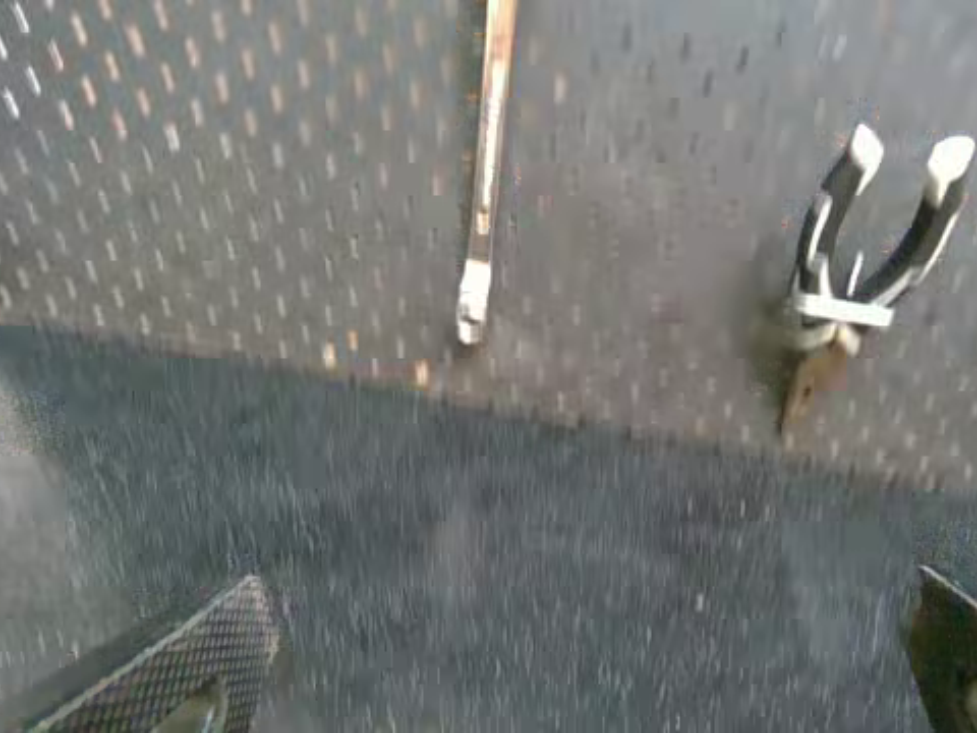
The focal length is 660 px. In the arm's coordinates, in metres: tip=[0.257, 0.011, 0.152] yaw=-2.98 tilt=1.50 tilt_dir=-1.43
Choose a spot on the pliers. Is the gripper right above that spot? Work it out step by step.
Pliers: at (829, 310)
Spot straight below the gripper: below the image
Error right in the image ≈ 0.112 m
Error up in the image ≈ 0.215 m
Image right, in the arm's axes = (cos(yaw), sin(yaw)) = (cos(-2.98), sin(-2.98)) = (-0.987, -0.161)
Image up, in the arm's axes = (-sin(yaw), cos(yaw)) = (0.161, -0.987)
Move = error right × image right + error up × image up = 0.112 × (-0.987, -0.161) + 0.215 × (0.161, -0.987) = (-0.076, -0.230) m
Target = tip + move = (0.257, 0.011) + (-0.076, -0.230) = (0.181, -0.219) m
Distance to move = √((-0.076)² + (-0.230)²) = 0.242 m
Lined up (within 0.02 m)? 0.242 ≥ 0.02, so no
